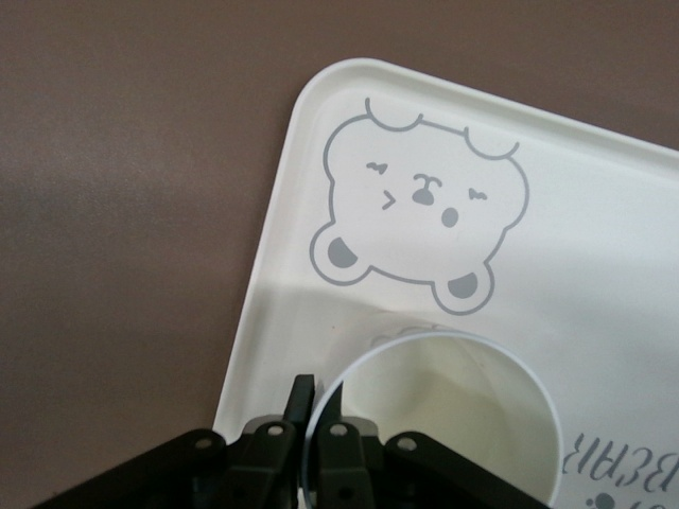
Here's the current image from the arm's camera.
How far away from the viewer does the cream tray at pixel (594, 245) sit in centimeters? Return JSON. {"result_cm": 20.8}
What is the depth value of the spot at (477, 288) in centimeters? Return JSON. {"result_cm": 20.6}
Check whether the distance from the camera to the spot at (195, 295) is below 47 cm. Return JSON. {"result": true}
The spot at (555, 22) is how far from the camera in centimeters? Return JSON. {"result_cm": 20.1}
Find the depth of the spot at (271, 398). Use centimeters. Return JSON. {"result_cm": 20.2}
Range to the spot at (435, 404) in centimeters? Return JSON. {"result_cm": 19.7}
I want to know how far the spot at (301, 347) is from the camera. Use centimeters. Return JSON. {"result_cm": 20.1}
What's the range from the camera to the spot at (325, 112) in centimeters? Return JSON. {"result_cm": 19.4}
